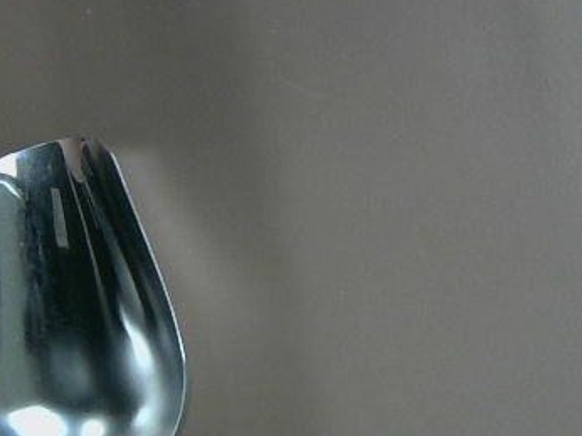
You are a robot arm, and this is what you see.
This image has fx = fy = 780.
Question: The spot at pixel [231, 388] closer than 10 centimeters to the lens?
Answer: nope

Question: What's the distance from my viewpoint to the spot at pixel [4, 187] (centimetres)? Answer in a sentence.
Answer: The distance from the camera to the spot at pixel [4, 187] comes out to 33.3 centimeters.

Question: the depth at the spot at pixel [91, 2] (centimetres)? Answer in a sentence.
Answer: Looking through the camera, the spot at pixel [91, 2] is about 33.9 centimeters away.

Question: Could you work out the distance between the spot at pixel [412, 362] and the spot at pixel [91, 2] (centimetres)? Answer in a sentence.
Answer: The segment joining the spot at pixel [412, 362] and the spot at pixel [91, 2] has a length of 20.7 centimeters.

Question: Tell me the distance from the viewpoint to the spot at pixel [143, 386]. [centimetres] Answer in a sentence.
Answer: The distance from the camera to the spot at pixel [143, 386] is 32.3 centimeters.

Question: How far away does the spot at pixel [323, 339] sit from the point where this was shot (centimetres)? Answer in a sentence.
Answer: In this image, the depth of the spot at pixel [323, 339] is roughly 33.7 centimeters.

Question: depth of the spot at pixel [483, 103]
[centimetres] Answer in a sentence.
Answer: Seen from the camera, the spot at pixel [483, 103] lies at a depth of 31.9 centimeters.

